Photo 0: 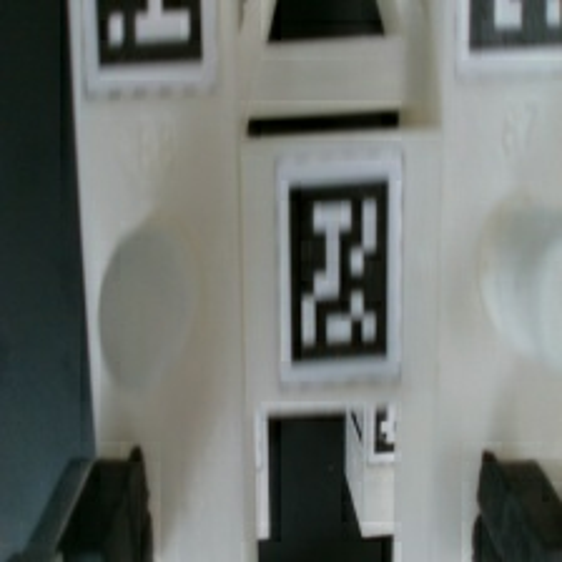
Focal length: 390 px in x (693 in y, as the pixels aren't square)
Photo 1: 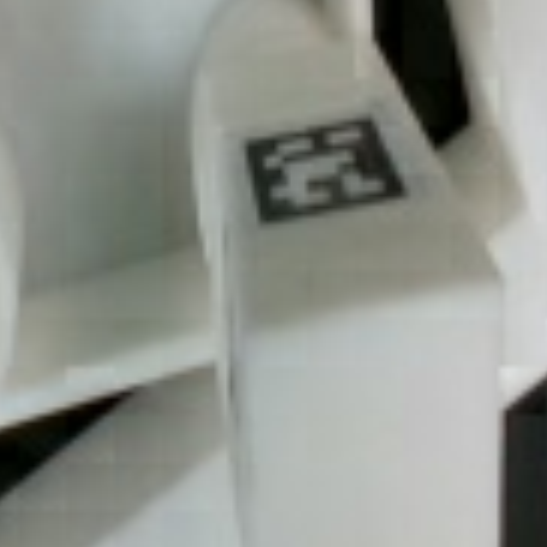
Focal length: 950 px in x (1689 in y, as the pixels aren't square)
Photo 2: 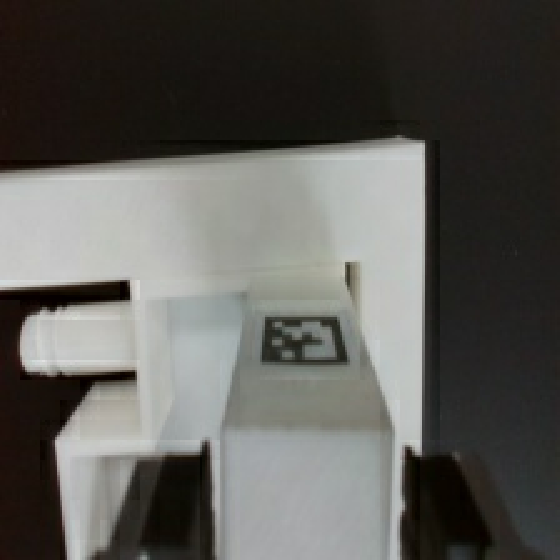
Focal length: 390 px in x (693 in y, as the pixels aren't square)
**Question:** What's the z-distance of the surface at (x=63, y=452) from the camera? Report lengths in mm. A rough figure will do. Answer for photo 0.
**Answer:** Approx. 198 millimeters.

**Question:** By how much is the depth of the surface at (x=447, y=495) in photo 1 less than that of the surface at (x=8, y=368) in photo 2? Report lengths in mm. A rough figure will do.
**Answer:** 42 millimeters.

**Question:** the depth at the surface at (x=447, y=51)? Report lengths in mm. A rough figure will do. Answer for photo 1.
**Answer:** Approx. 206 millimeters.

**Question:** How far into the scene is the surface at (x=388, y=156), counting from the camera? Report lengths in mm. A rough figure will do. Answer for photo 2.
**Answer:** Approx. 123 millimeters.

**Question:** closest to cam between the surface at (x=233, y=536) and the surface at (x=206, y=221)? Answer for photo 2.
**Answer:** The surface at (x=233, y=536).

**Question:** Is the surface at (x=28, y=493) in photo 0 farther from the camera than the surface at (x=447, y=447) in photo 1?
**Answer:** Yes.

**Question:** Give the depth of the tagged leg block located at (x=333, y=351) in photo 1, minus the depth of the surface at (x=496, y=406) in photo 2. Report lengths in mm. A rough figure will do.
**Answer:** -47 millimeters.

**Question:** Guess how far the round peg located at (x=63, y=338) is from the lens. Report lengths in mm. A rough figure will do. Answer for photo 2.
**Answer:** Approx. 143 millimeters.

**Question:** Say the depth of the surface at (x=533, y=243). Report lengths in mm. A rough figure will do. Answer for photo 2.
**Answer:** Approx. 155 millimeters.

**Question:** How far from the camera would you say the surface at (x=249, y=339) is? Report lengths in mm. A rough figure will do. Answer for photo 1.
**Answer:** Approx. 114 millimeters.

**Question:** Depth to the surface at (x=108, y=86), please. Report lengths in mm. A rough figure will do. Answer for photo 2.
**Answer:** Approx. 149 millimeters.

